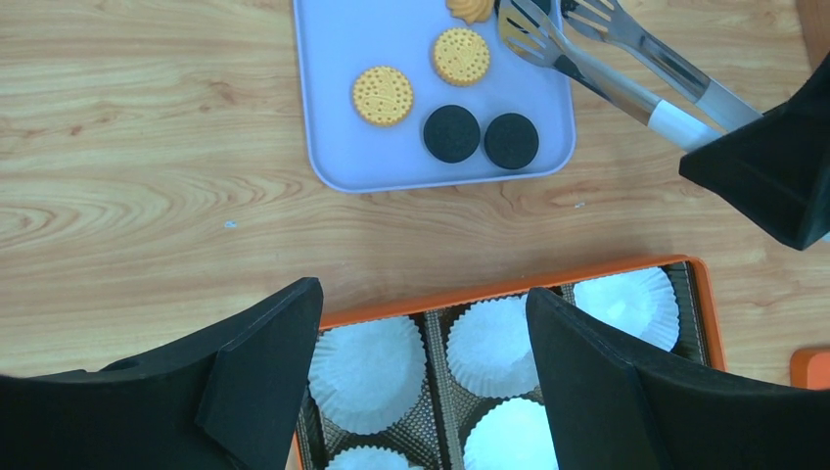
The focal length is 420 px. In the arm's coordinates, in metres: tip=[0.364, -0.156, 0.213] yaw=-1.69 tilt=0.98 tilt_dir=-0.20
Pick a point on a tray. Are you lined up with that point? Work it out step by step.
Tray: at (355, 34)
Where the gripper would land, going straight down: (395, 286)
Error right in the image ≈ -0.039 m
Error up in the image ≈ 0.207 m
Image right, in the arm's axes = (cos(yaw), sin(yaw)) = (cos(-1.69), sin(-1.69)) = (-0.119, -0.993)
Image up, in the arm's axes = (-sin(yaw), cos(yaw)) = (0.993, -0.119)
Move = error right * image right + error up * image up = -0.039 * (-0.119, -0.993) + 0.207 * (0.993, -0.119) = (0.210, 0.014) m
Goal = tip + move = (0.364, -0.156) + (0.210, 0.014) = (0.574, -0.142) m
Distance to move = sqrt(0.210^2 + 0.014^2) = 0.210 m
Lined up (within 0.02 m)? 0.210 >= 0.02, so no
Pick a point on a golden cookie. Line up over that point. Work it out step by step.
Golden cookie: at (382, 90)
Where the gripper would land, going straight down: (395, 286)
Error right in the image ≈ -0.016 m
Error up in the image ≈ 0.155 m
Image right, in the arm's axes = (cos(yaw), sin(yaw)) = (cos(-1.69), sin(-1.69)) = (-0.119, -0.993)
Image up, in the arm's axes = (-sin(yaw), cos(yaw)) = (0.993, -0.119)
Move = error right * image right + error up * image up = -0.016 * (-0.119, -0.993) + 0.155 * (0.993, -0.119) = (0.156, -0.003) m
Goal = tip + move = (0.364, -0.156) + (0.156, -0.003) = (0.520, -0.159) m
Distance to move = sqrt(0.156^2 + (-0.003)^2) = 0.156 m
Lined up before the move (within 0.02 m)? 0.156 >= 0.02, so no
